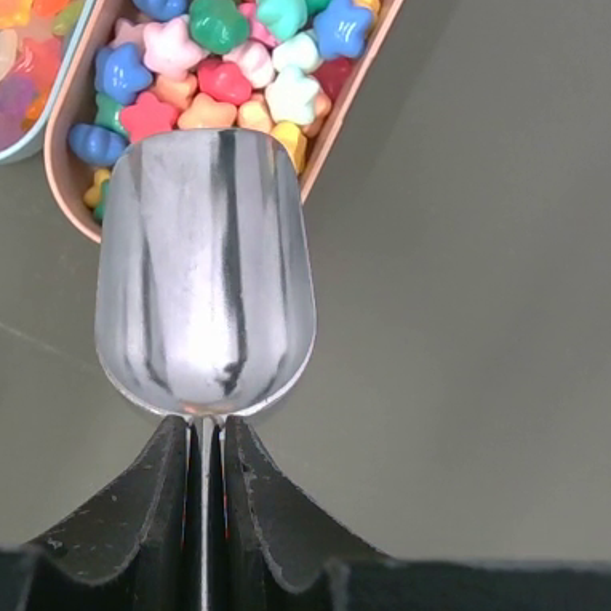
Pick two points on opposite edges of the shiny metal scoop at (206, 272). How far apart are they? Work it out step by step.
True span ≈ 6.3 cm
Opposite edges: (206, 130), (206, 416)
Span in pixels = 416 − 130 = 286 px
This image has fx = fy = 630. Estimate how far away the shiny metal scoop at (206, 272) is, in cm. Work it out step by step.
Depth = focal length × true span / span in pixels = 630 × 6.3 / 286 = 13.9 cm
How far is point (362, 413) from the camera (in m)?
0.314
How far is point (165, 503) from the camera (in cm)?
9.2
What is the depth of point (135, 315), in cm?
13.8
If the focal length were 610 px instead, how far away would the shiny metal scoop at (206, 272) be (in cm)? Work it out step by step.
Depth = focal length × true span / span in pixels = 610 × 6.3 / 286 = 13.4 cm
